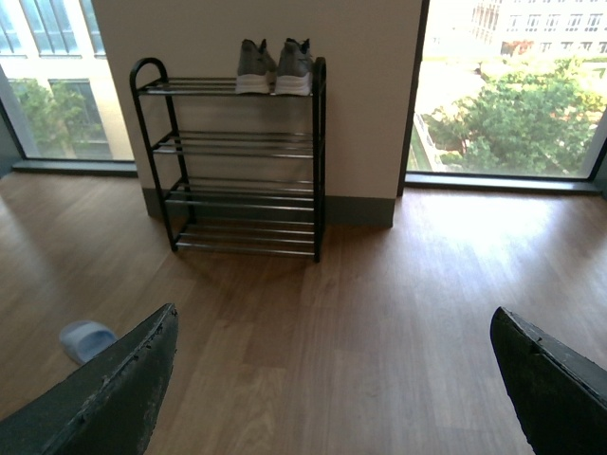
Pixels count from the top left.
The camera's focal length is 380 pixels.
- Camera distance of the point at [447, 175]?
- I'd say 59.6 in.
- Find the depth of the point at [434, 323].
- Roughly 36.7 in.
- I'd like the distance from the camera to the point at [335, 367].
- Depth: 32.9 in.
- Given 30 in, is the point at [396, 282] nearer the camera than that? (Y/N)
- N
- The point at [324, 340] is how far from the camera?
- It's 35.5 in away.
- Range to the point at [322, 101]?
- Its depth is about 38.7 in.
